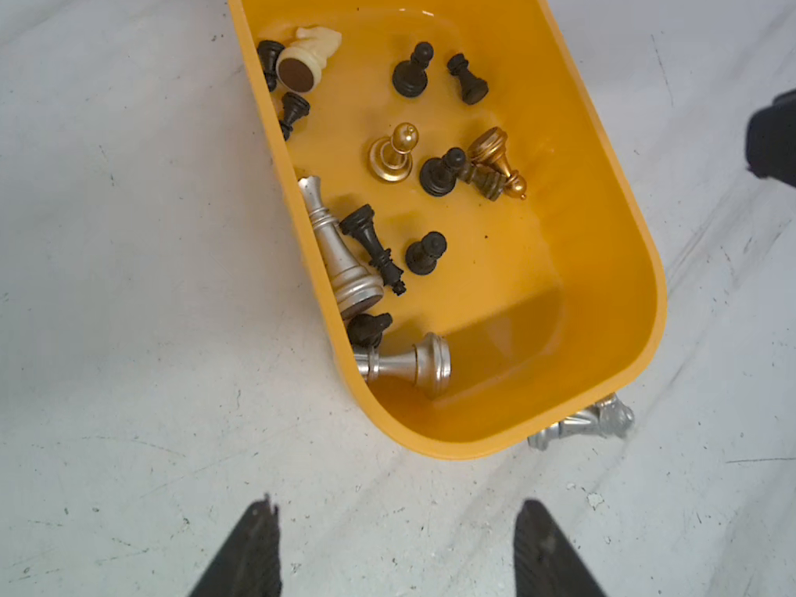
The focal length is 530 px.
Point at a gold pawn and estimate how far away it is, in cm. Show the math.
Position in the image: (392, 147)
Opposite edges: (385, 180), (398, 124)
Size in pixels = sqrt((398 - 385)**2 + (180 - 124)**2) = 57 px
True size ~ 2.9 cm
Depth = focal length * true size / size in pixels = 530 * 2.9 / 57 = 27.0 cm
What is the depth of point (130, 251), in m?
0.24
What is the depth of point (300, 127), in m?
0.28
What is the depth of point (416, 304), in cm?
27.2
